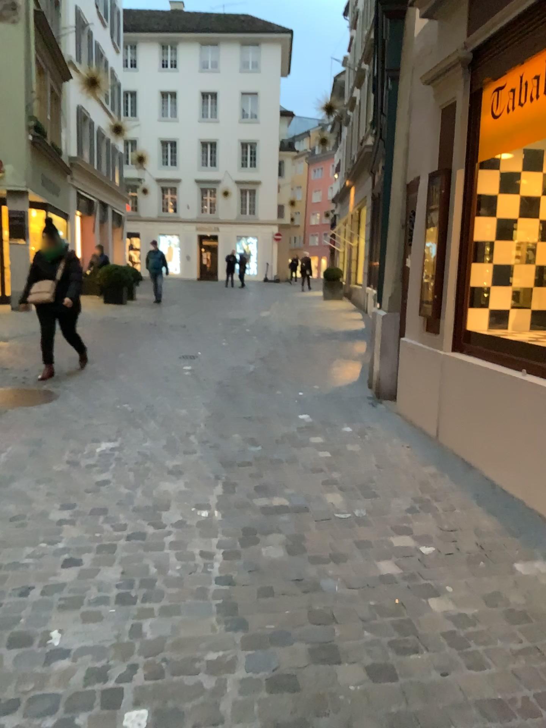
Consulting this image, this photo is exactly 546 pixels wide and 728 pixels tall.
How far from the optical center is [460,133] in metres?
3.91

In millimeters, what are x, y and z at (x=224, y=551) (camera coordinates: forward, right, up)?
(2576, -201, -833)

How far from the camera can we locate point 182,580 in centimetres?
235

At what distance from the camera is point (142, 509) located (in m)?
2.99

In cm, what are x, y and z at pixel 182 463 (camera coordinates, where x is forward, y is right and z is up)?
(360, -53, -64)

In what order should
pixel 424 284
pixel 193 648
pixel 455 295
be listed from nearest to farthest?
1. pixel 193 648
2. pixel 455 295
3. pixel 424 284

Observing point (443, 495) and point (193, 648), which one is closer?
point (193, 648)

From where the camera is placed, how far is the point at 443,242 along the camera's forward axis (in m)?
4.07

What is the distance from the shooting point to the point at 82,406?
4770 millimetres

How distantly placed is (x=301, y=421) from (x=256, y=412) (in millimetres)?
394

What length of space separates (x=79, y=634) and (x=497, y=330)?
314cm

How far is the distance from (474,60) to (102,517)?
11.3ft

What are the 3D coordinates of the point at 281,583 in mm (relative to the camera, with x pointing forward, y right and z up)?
(2336, 37, -877)

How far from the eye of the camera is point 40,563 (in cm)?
248

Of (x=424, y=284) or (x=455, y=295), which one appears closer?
(x=455, y=295)

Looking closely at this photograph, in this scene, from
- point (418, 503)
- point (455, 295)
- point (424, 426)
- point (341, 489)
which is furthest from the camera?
point (424, 426)

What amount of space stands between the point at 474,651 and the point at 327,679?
0.50 m

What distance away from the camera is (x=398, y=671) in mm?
1852

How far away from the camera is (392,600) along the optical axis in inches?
87.3

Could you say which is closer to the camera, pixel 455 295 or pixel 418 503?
pixel 418 503

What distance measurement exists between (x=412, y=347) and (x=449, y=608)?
2645 millimetres

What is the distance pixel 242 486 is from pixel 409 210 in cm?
266

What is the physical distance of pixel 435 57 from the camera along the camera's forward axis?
13.5 feet
